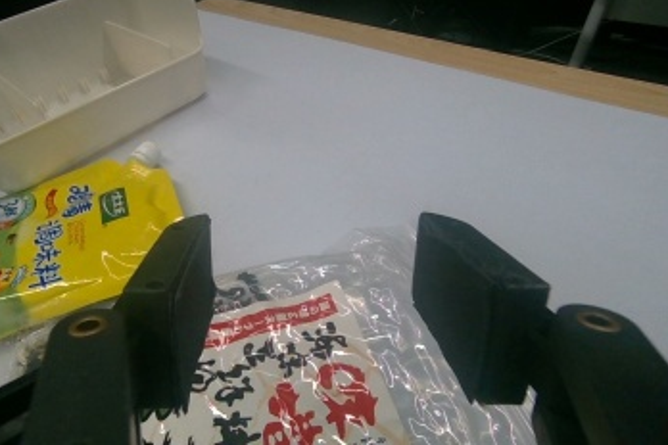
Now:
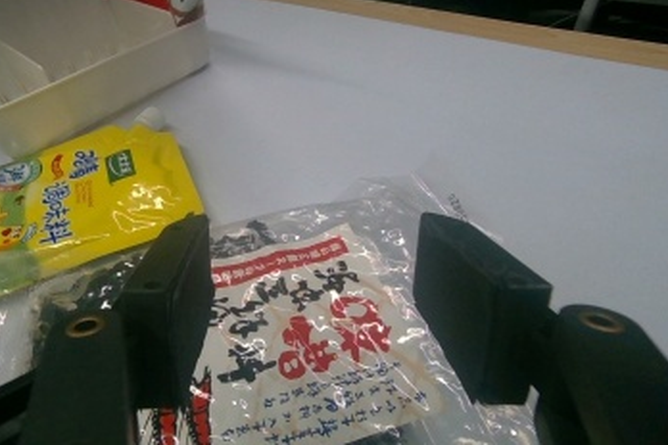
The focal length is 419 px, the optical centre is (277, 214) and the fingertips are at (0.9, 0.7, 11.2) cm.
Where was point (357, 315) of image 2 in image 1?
[344, 384]
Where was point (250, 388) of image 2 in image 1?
out of view
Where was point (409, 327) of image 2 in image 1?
[396, 398]
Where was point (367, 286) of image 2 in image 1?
[355, 352]
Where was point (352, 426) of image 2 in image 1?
out of view
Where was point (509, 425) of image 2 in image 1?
out of view
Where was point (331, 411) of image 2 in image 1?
out of view
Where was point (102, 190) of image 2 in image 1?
[95, 232]
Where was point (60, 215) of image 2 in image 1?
[51, 258]
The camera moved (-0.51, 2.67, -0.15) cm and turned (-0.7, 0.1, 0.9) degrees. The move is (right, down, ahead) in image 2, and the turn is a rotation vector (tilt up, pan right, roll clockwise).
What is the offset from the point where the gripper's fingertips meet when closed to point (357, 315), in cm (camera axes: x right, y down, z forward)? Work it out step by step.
Match in image 1: (344, 384)
Lens distortion: small
Without the rotation = (344, 384) rotated by (0.7, -0.1, -0.9) degrees = (346, 377)
Shift in y = 377 - 315 = 62 px
Pixels from centre = 377 - 214 = 163 px
Depth = (focal length * move down - pixels from centre * move ahead) / shift = (419 * 2.67 - 163 * (-0.15)) / 62 = (1118.73 - (-24.45)) / 62 = 1143.18 / 62 = 18.4 cm
Right of the camera = (x - centre x) * depth / focal length = (357 - 277) * 18.4 / 419 = 3.5 cm
Down from the camera = (y - centre y) * depth / focal length = (315 - 214) * 18.4 / 419 = 4.4 cm
Offset = (right, down, depth) - fingertips = (3.5, 4.4, 18.4) - (0.9, 0.7, 11.2) = (2.6, 3.7, 7.2) cm
Would closing now pinch that exact spot? no
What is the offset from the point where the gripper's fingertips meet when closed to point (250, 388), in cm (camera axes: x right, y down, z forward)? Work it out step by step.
Match in image 1: out of view, so can't triangulate
Estimated depth ≈ 16.4 cm
Right of the camera = (x - centre x) * depth / focal length = (250 - 277) * 16.4 / 419 = -1.1 cm
Down from the camera = (y - centre y) * depth / focal length = (388 - 214) * 16.4 / 419 = 6.8 cm
Offset = (right, down, depth) - fingertips = (-1.1, 6.8, 16.4) - (0.9, 0.7, 11.2) = (-2.0, 6.1, 5.2) cm
Would closing now pinch that exact spot? no
